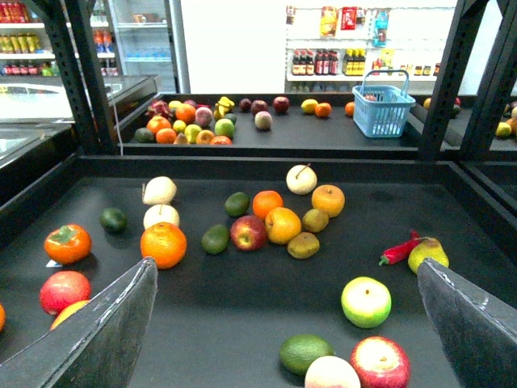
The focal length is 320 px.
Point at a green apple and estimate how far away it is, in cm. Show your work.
Pixel: (366, 301)
Edges: (348, 319), (383, 284)
Apparent span = sqrt((383 - 348)^2 + (319 - 284)^2) = 49 px
Actual span ≈ 8.5 cm
Distance from the camera = focal length * actual span / apparent span = 320 * 8.5 / 49 = 55.5 cm
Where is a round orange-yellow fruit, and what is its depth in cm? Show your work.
Pixel: (282, 225)
Edges: (269, 211), (292, 239)
Apparent span = sqrt((292 - 269)^2 + (239 - 211)^2) = 36 px
Actual span ≈ 8.4 cm
Distance from the camera = focal length * actual span / apparent span = 320 * 8.4 / 36 = 74.7 cm
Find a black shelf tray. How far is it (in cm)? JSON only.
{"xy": [225, 314], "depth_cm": 58.5}
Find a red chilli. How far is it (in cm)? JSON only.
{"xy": [401, 250], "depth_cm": 69.2}
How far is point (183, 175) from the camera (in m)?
1.02
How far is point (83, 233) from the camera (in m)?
0.70
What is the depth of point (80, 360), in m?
0.07
